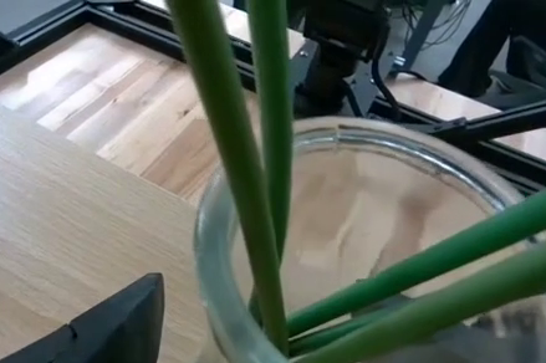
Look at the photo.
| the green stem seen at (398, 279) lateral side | Right |
